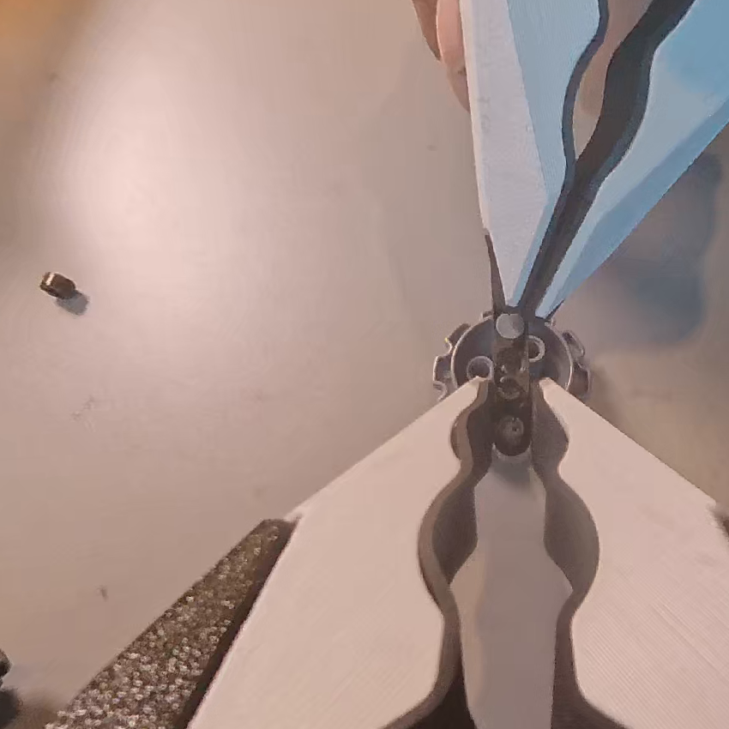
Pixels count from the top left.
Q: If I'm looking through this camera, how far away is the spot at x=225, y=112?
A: I'd estimate 236mm.
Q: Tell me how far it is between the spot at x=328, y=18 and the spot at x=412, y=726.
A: Best guess: 232mm.
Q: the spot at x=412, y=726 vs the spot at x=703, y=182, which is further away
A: The spot at x=703, y=182 is further away.
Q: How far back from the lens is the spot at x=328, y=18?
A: Estimated at 247mm.
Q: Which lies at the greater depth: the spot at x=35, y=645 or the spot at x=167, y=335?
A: I think the spot at x=167, y=335.
